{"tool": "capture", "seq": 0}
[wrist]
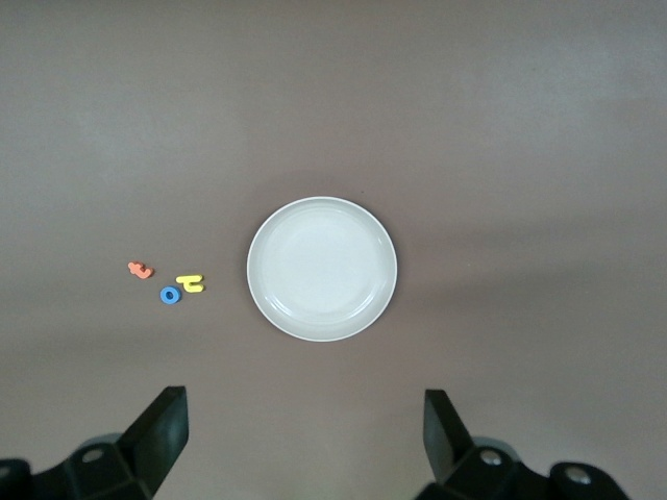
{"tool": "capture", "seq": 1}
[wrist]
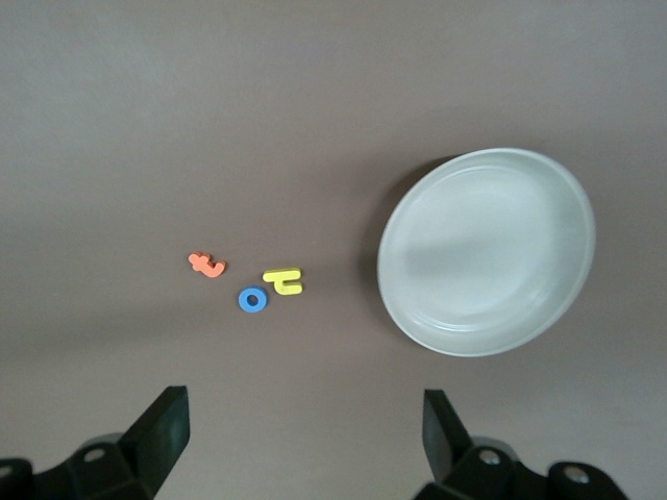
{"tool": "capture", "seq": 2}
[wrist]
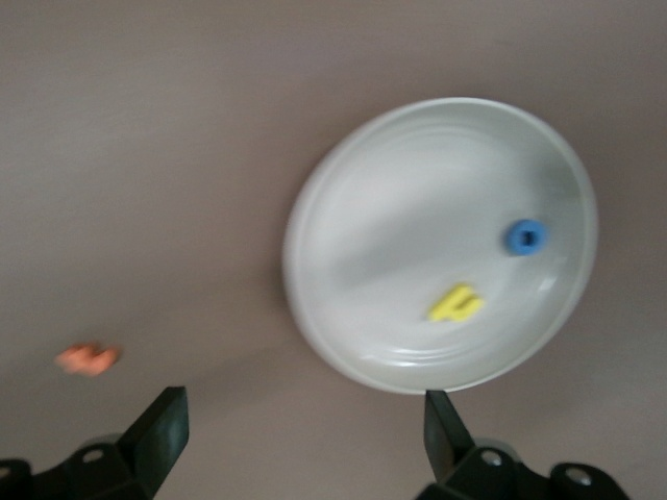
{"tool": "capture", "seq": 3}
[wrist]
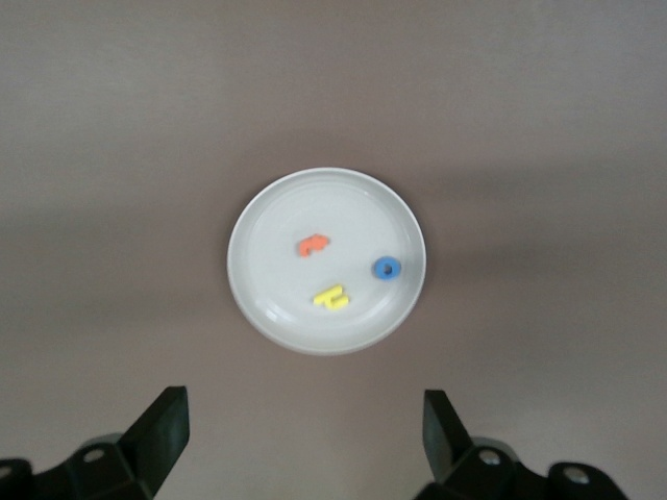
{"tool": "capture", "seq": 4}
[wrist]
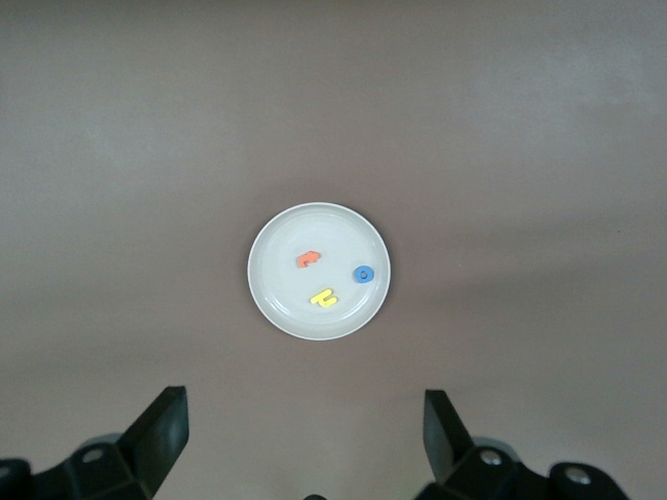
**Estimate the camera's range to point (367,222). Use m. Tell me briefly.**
0.550 m from the camera.

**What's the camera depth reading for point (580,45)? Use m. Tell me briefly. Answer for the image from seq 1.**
Depth: 0.332 m.

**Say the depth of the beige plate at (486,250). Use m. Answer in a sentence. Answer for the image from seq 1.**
It's 0.381 m away.

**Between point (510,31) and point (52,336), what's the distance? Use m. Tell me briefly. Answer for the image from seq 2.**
Somewhere around 0.354 m.

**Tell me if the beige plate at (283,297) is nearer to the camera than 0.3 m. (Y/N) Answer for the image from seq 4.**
N.

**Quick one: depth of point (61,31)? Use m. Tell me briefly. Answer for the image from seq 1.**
Depth: 0.296 m.

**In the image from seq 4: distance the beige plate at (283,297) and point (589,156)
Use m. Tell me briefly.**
Somewhere around 0.476 m.

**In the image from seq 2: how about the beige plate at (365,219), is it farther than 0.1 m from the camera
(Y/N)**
Y.

